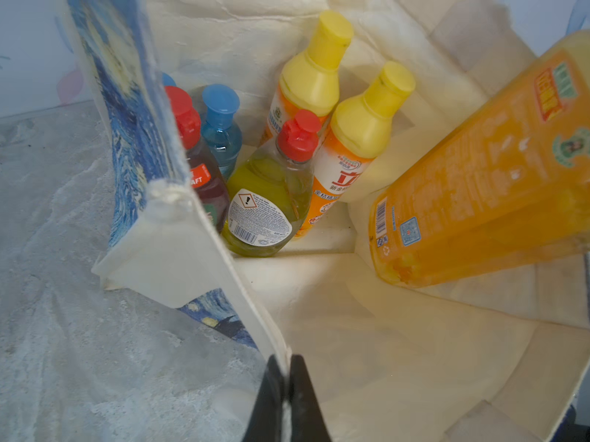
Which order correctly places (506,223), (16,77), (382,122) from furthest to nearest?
(16,77)
(382,122)
(506,223)

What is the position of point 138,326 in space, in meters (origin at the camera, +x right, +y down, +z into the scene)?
(-0.169, 0.107, 0.258)

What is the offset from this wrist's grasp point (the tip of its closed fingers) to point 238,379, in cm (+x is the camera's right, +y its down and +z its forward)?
(-6.0, 11.4, 17.6)

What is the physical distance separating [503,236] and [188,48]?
26.2 centimetres

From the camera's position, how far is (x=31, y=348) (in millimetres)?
222

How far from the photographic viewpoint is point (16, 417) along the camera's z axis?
20.2 centimetres

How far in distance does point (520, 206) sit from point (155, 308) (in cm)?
33.0

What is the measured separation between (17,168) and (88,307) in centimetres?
18.3

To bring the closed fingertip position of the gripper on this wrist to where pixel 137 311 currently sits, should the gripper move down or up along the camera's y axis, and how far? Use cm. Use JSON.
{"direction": "down", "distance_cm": 4.1}

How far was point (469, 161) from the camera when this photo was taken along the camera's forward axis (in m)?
0.184

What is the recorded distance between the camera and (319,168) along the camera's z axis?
240mm

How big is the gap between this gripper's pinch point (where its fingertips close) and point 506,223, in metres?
0.165

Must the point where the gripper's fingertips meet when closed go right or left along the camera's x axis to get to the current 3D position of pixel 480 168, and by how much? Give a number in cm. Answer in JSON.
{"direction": "right", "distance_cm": 13.1}

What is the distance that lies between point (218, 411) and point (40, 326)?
0.192 m

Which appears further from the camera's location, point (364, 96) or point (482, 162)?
point (364, 96)

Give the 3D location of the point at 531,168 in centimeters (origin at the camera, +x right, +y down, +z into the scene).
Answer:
(13.6, -2.8, 14.8)

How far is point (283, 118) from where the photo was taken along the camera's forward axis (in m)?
0.221

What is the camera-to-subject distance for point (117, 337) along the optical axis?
0.814ft

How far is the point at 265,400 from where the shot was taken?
6.9cm

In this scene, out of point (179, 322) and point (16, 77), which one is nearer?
point (179, 322)

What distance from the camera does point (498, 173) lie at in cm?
16.4

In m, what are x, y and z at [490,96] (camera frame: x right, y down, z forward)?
(0.149, -0.089, 0.196)

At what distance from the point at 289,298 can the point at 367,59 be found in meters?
0.250

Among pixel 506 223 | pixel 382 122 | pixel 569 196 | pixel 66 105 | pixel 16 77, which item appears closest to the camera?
pixel 569 196

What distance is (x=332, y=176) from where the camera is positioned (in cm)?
23.9

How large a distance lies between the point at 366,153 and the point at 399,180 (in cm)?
8.2
